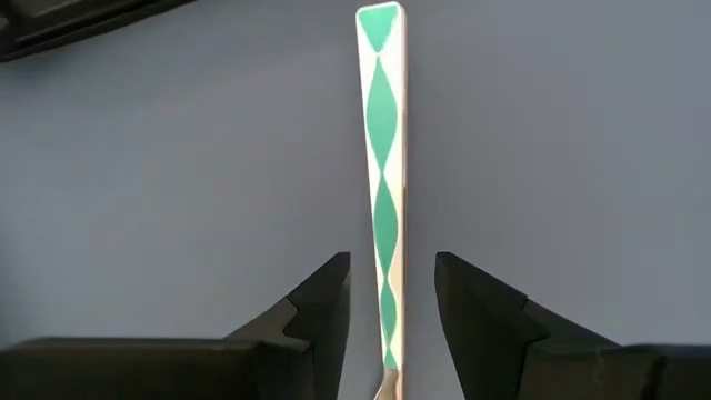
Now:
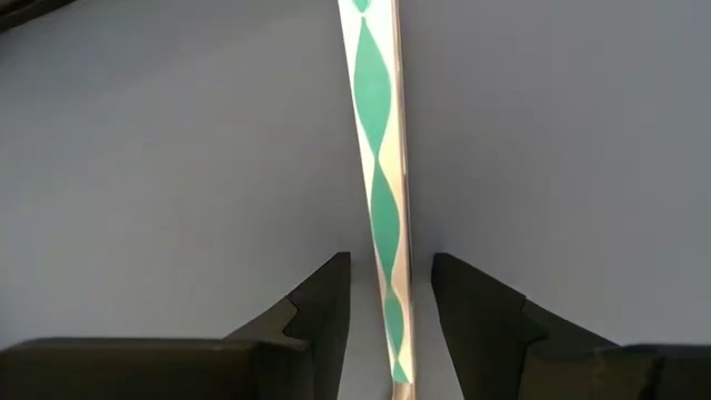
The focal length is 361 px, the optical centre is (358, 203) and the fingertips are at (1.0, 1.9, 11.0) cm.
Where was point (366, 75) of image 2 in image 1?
[375, 104]
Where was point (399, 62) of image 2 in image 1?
[404, 96]
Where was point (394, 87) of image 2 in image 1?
[399, 115]
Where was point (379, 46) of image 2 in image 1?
[390, 82]
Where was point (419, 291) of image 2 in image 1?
[410, 288]
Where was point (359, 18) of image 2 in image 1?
[374, 57]
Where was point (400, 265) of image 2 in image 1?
[397, 263]
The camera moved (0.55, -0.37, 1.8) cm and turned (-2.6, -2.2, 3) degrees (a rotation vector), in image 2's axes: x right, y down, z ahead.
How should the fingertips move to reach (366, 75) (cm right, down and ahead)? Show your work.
Same point in image 1: (375, 104)
Lens distortion: small
Corrected for the turn = (375, 104) rotated by (2.6, 2.2, -3) degrees = (384, 85)
Shift in x = 384 - 366 = 18 px
Pixels from centre = 384 - 358 = 26 px
Depth = (focal length * move right - pixels from centre * move ahead) / shift = (361 * 0.55 - 26 * 1.8) / 18 = (198.55 - 46.8) / 18 = 151.75 / 18 = 8.4 cm
Right of the camera = (x - centre x) * depth / focal length = (366 - 358) * 8.4 / 361 = 0.2 cm
Down from the camera = (y - centre y) * depth / focal length = (75 - 203) * 8.4 / 361 = -3.0 cm
From the fingertips = (right, down, depth) - fingertips = (0.2, -3.0, 8.4) - (1.0, 1.9, 11.0) = (-0.8, -4.9, -2.6) cm
Is that point where the fingertips would close? no
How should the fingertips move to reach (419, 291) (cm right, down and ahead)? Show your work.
Same point in image 1: (410, 288)
Lens distortion: small
Corrected for the turn = (410, 288) rotated by (2.6, 2.2, -3) degrees = (428, 268)
Shift in y = 268 - 291 = -23 px
Pixels from centre = 268 - 203 = 65 px
Depth = (focal length * move down - pixels from centre * move ahead) / shift = (361 * (-0.37) - 65 * 1.8) / (-23) = (-133.57 - 117) / (-23) = -250.57 / (-23) = 10.9 cm
Right of the camera = (x - centre x) * depth / focal length = (419 - 358) * 10.9 / 361 = 1.8 cm
Down from the camera = (y - centre y) * depth / focal length = (291 - 203) * 10.9 / 361 = 2.7 cm
From the fingertips = (right, down, depth) - fingertips = (1.8, 2.7, 10.9) - (1.0, 1.9, 11.0) = (0.8, 0.8, -0.1) cm
Is that point where the fingertips would close? yes
